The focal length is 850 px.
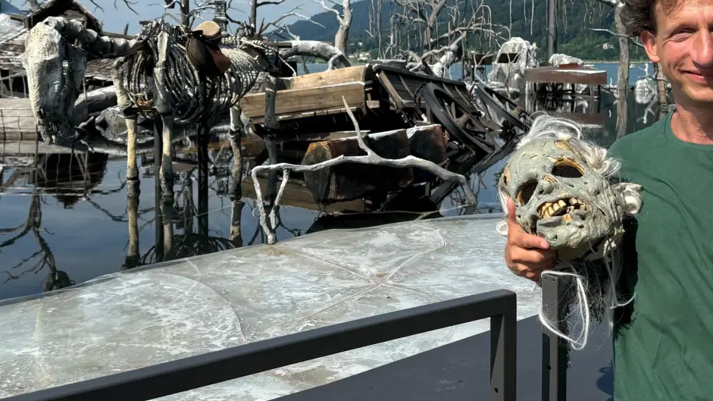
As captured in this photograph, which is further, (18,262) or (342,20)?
(342,20)

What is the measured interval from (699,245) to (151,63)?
47.5 feet

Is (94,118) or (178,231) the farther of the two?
(94,118)

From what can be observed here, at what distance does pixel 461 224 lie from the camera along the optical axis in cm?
861

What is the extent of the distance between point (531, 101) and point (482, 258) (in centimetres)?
3313

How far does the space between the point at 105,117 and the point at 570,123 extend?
26284 mm

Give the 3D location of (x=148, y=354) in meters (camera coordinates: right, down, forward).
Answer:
(-1.30, 0.96, 5.32)

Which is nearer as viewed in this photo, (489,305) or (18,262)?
(489,305)

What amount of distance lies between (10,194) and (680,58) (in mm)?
14888

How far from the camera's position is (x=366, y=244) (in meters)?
7.90

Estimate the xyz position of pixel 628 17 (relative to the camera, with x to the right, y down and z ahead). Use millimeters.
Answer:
(616, -414, 1932)

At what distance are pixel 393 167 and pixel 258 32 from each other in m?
11.1

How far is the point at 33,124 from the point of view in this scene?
79.1 ft

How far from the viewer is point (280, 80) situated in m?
18.2

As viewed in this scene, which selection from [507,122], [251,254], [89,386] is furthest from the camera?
[507,122]

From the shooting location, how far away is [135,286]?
672 centimetres

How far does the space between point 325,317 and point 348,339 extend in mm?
4204

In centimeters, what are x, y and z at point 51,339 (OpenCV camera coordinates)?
(-202, 92, 562)

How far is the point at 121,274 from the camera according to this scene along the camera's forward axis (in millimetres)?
7151

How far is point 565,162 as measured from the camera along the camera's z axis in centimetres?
175

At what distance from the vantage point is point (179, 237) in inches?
454

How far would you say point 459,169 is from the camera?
1936 centimetres

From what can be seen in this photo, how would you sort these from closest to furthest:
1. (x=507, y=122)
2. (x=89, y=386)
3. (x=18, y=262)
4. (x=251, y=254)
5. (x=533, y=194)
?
1. (x=89, y=386)
2. (x=533, y=194)
3. (x=251, y=254)
4. (x=18, y=262)
5. (x=507, y=122)
